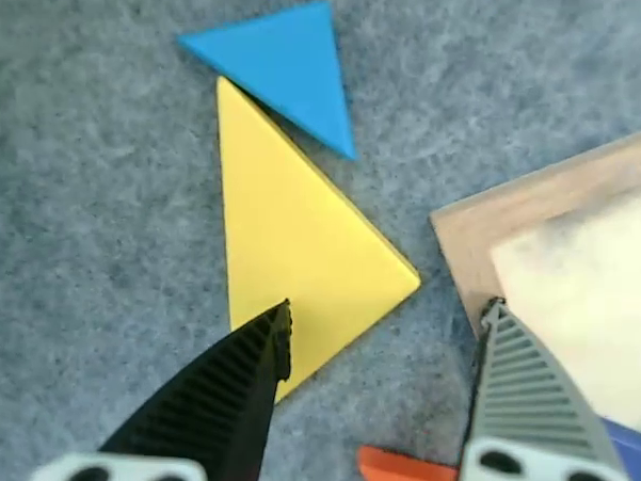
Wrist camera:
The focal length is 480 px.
| the spot at pixel (560, 38) camera range | 4.3 inches |
| the spot at pixel (441, 480)–the spot at pixel (19, 446) distance | 5.3 inches |
| distance the spot at pixel (345, 206) to the spot at pixel (534, 203) | 1.7 inches |
| estimated depth of the spot at pixel (190, 35) | 4.2 inches |
